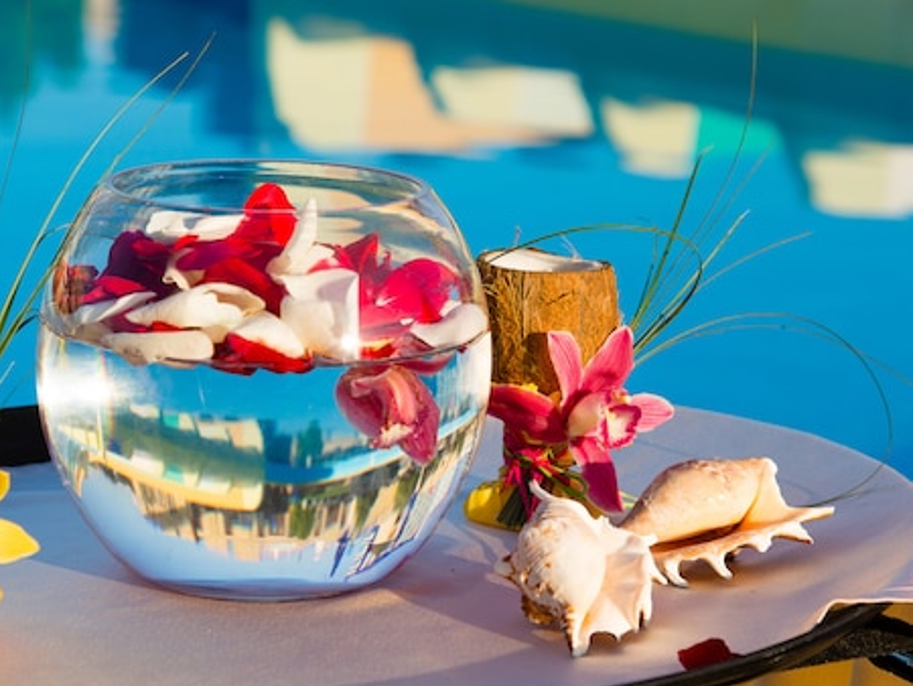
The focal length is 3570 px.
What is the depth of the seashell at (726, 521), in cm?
175.6
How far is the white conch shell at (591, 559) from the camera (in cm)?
166.3
